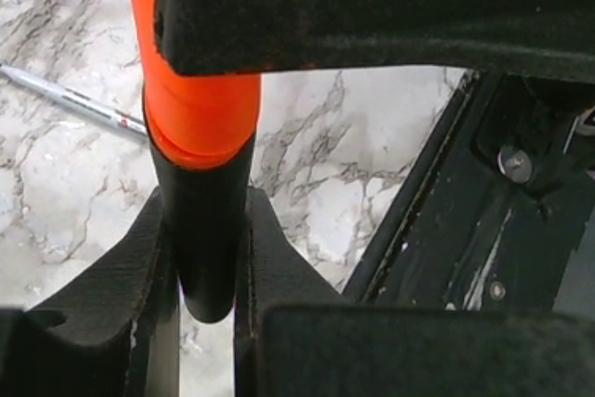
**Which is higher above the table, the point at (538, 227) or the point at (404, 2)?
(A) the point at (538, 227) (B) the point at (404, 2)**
(B) the point at (404, 2)

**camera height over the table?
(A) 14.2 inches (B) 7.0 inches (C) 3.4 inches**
(A) 14.2 inches

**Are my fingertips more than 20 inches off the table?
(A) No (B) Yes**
(A) No

